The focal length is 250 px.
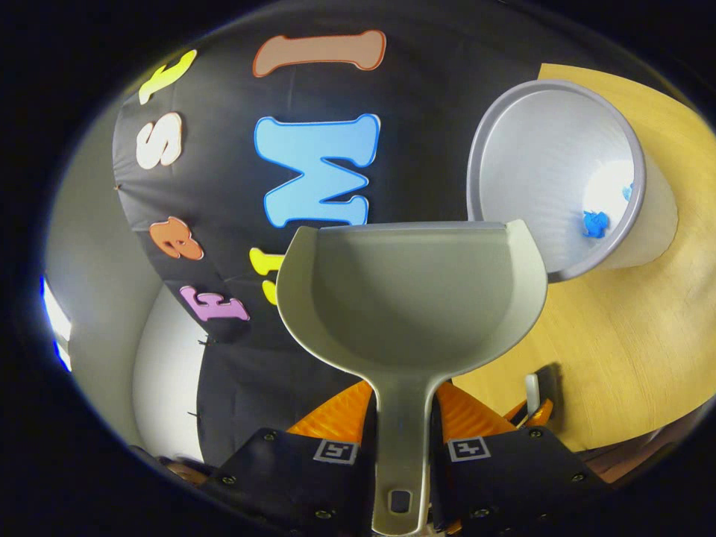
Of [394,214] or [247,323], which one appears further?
[247,323]

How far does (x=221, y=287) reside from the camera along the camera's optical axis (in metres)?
0.870

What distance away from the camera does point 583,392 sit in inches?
8.90

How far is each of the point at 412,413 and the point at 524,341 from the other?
525 millimetres

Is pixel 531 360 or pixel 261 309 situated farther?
pixel 261 309

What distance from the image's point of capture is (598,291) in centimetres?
24.9

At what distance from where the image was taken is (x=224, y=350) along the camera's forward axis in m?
1.279

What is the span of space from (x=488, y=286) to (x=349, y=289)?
99 mm

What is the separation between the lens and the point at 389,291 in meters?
0.165

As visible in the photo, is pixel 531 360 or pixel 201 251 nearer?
pixel 531 360

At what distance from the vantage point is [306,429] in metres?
0.081

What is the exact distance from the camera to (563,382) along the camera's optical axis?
28.9 centimetres

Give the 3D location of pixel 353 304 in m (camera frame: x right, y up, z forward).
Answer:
(-0.004, -0.029, 0.168)

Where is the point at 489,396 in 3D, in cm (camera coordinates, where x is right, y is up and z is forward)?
(38.1, -44.7, 54.7)

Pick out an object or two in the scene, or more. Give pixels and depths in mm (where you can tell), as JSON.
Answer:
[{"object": "white garbage bin", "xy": [554, 175]}, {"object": "dustpan", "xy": [409, 298], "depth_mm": 159}]

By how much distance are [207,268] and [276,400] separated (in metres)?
0.961

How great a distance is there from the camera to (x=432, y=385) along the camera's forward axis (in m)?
0.104

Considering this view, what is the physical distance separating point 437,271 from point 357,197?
1.522ft
